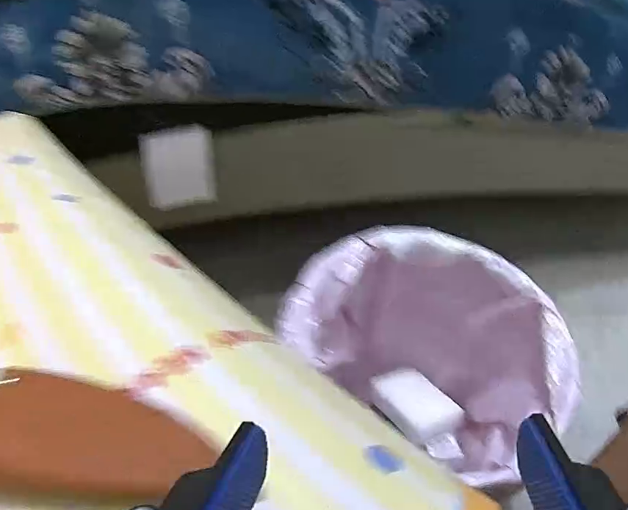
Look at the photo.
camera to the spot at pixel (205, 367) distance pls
Somewhere near 18.1 centimeters.

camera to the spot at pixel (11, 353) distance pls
Somewhere near 17.4 centimeters.

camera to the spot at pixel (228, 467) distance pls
Somewhere near 9.3 centimeters.

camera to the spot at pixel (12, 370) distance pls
Somewhere near 16.1 centimeters.

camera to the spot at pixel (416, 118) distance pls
Somewhere near 61.1 centimeters.

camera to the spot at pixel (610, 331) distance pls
Somewhere near 72.9 centimeters.

